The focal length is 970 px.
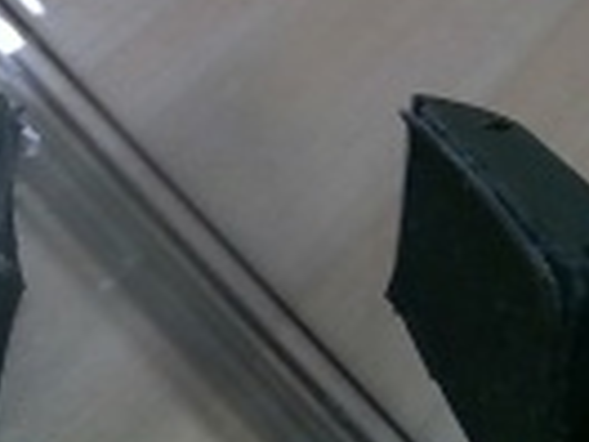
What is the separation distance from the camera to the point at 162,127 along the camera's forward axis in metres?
0.12

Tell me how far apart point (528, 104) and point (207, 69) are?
52mm

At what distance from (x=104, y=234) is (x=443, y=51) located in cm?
6.1

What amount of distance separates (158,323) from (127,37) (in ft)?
0.12

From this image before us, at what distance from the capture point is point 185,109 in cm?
12.7

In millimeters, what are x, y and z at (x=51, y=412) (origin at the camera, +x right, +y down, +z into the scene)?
(-27, 22, 108)

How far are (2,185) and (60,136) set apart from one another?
0.105 feet

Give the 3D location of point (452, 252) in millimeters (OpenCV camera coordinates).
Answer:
(13, 2, 88)

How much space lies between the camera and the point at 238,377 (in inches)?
4.71

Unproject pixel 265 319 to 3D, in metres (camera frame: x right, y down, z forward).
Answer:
(-0.004, 0.012, 0.123)

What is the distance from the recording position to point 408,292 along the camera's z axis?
10.0 centimetres

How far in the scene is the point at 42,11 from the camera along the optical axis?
121mm

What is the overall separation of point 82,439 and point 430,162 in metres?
0.05

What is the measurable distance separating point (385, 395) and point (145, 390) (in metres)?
0.03

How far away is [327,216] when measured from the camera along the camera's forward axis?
0.13m

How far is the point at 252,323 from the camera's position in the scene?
0.12 meters

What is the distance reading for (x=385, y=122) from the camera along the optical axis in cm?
14.0

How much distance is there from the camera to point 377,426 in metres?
0.13
